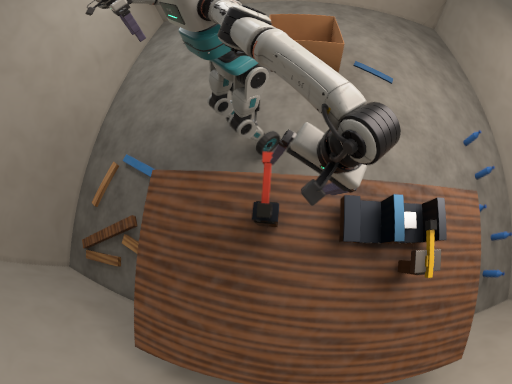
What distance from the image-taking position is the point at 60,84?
1.297 metres

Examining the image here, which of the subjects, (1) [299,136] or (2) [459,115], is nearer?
(1) [299,136]

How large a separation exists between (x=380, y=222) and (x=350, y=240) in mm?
139

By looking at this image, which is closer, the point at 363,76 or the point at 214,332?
the point at 214,332

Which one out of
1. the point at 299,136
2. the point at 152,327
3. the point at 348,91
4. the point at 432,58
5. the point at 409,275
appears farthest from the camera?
the point at 432,58

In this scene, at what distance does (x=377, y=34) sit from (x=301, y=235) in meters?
3.038

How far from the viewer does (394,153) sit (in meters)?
1.427

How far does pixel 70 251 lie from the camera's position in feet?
5.471

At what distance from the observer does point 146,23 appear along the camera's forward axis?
232.5cm

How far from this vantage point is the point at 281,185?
0.651m

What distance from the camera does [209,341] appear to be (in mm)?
543

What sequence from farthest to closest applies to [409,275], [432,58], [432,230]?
[432,58] → [409,275] → [432,230]

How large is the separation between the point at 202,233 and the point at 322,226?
0.384m

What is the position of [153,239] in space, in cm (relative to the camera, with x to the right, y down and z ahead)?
(-37.4, 17.3, 66.8)

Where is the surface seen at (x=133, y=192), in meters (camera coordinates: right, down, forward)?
(-1.160, 0.005, 1.699)

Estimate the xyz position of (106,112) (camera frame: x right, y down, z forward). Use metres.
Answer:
(-2.049, -1.089, 2.129)

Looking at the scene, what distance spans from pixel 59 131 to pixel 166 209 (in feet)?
7.046

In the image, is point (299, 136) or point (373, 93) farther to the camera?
point (373, 93)

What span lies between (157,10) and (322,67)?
4399mm

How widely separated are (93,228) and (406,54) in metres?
4.291

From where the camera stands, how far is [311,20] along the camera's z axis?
1.604m

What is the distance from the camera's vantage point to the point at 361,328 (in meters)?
0.485

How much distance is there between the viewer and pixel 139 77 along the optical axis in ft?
7.280
